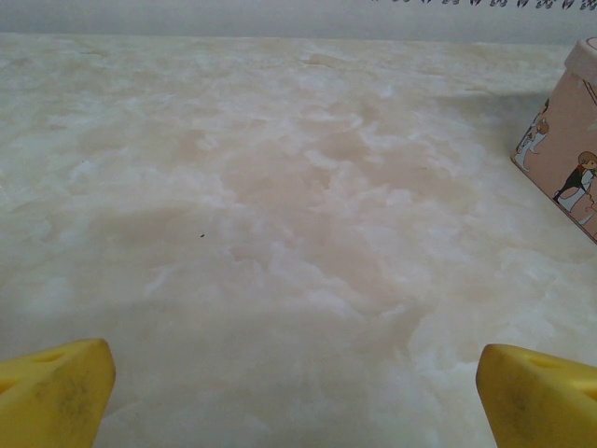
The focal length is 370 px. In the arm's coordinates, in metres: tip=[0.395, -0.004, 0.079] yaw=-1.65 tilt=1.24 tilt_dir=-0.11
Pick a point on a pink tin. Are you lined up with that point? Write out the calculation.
Pink tin: at (556, 151)
Spot straight below the gripper: (277, 435)
Gap right in the image: about 0.175 m
Gap up in the image: about 0.163 m
Image right, in the arm's axes = (cos(yaw), sin(yaw)) = (cos(-1.65), sin(-1.65)) = (-0.079, -0.997)
Image up, in the arm's axes = (-sin(yaw), cos(yaw)) = (0.997, -0.079)
Move = gap right * image right + gap up * image up = 0.175 * (-0.079, -0.997) + 0.163 * (0.997, -0.079) = (0.149, -0.187) m
Goal = tip + move = (0.395, -0.004) + (0.149, -0.187) = (0.544, -0.191) m
Distance to move = sqrt(0.149^2 + (-0.187)^2) = 0.239 m
Lined up (within 0.02 m)? 0.239 >= 0.02, so no
